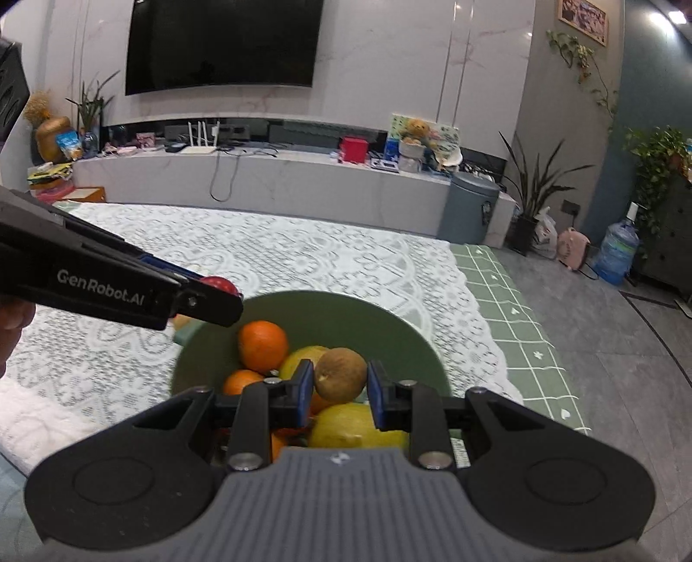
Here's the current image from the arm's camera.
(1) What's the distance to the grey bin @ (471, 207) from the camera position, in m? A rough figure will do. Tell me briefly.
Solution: I'd estimate 1.37 m.
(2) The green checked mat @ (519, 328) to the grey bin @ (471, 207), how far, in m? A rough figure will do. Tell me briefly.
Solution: ~1.10 m
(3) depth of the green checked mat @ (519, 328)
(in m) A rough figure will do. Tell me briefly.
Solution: It's 0.42 m away.
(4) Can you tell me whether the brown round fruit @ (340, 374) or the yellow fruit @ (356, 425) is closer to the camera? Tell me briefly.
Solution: Looks like the brown round fruit.
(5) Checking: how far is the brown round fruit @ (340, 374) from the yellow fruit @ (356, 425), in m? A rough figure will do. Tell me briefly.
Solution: Around 0.09 m.
